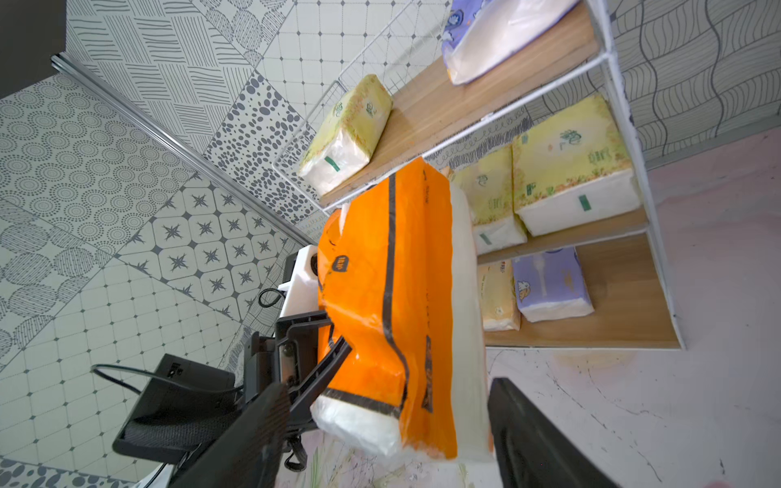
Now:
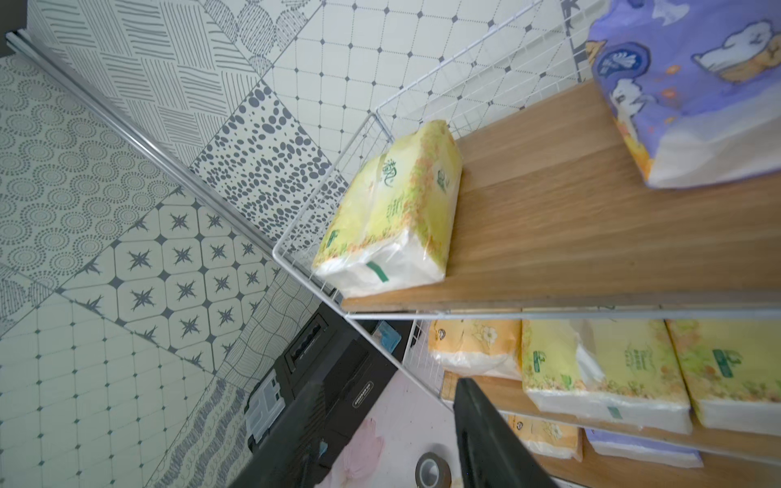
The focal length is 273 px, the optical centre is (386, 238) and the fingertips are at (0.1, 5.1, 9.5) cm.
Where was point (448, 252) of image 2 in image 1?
[373, 148]
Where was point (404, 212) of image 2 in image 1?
[341, 123]
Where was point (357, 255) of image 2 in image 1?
[319, 155]
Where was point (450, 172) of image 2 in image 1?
[378, 106]
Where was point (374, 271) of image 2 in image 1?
[330, 164]
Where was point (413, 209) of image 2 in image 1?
[344, 119]
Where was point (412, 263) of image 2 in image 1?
[348, 152]
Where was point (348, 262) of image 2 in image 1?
[315, 160]
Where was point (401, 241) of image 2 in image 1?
[339, 138]
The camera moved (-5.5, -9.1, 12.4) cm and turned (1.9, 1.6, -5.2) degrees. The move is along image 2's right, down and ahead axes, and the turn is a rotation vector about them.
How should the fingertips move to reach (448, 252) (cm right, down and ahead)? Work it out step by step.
In image 1: (373, 148)
Lens distortion: small, but non-square pixels can throw off triangulation
Estimated depth: about 17.4 cm
Right of the camera = (x - centre x) * depth / focal length = (448 - 386) * 17.4 / 273 = 4.0 cm
Down from the camera = (y - centre y) * depth / focal length = (252 - 238) * 17.4 / 273 = 0.9 cm
From the fingertips = (right, down, depth) - fingertips = (4.0, 0.9, 17.4) - (0.1, 5.1, 9.5) = (3.9, -4.2, 7.9) cm
Between the fingers? no
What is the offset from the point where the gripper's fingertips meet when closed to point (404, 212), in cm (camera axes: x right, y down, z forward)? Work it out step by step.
In image 1: (341, 123)
Lens distortion: small, but non-square pixels can throw off triangulation
Estimated depth: about 15.6 cm
Right of the camera = (x - centre x) * depth / focal length = (404 - 386) * 15.6 / 273 = 1.0 cm
Down from the camera = (y - centre y) * depth / focal length = (212 - 238) * 15.6 / 273 = -1.5 cm
From the fingertips = (right, down, depth) - fingertips = (1.0, -1.5, 15.6) - (0.1, 5.1, 9.5) = (0.9, -6.6, 6.1) cm
Between the fingers? no
